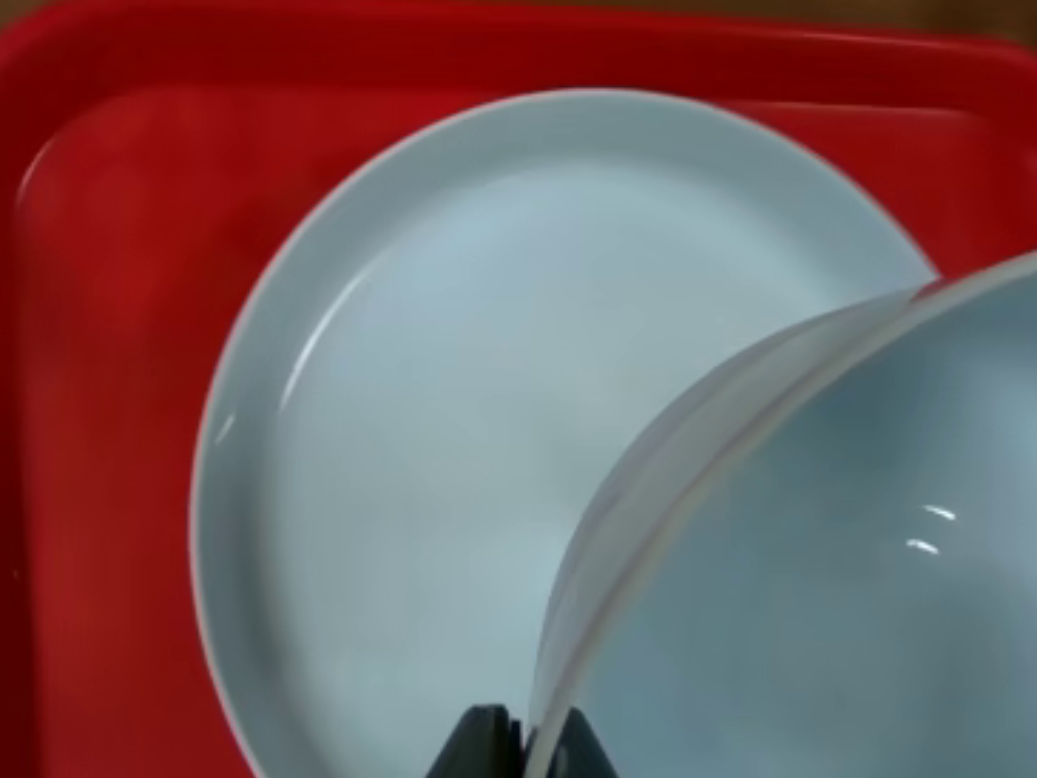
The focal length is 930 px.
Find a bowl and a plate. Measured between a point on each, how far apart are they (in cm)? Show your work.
Bowl: pixel (987, 569), depth ≈ 13.9 cm
Plate: pixel (421, 455), depth ≈ 19.4 cm
Gap across the image ≈ 9.3 cm
Depth gap = 19.4 - 13.9 = 5.5 cm
Distance = √(gap across the image² + depth gap²) = √(9.3² + 5.5²) = 10.8 cm
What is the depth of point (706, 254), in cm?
21.9
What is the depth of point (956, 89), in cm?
25.2
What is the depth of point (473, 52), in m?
0.206
